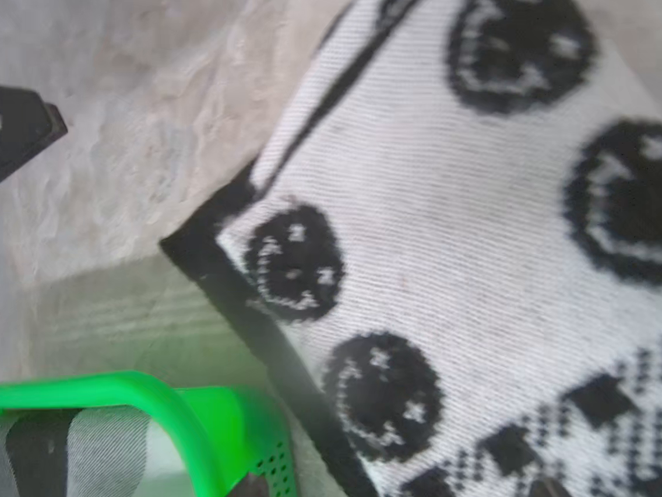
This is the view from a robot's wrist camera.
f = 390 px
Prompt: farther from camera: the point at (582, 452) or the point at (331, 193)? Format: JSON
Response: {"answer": "point at (331, 193)"}

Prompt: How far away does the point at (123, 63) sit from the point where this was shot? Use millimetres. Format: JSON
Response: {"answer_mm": 384}

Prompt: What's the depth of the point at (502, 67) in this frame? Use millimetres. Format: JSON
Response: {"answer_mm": 156}

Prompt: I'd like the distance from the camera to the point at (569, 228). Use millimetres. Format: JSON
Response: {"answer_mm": 142}

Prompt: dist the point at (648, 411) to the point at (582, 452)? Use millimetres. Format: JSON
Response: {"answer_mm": 31}

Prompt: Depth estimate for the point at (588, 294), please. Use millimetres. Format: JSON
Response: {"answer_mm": 139}

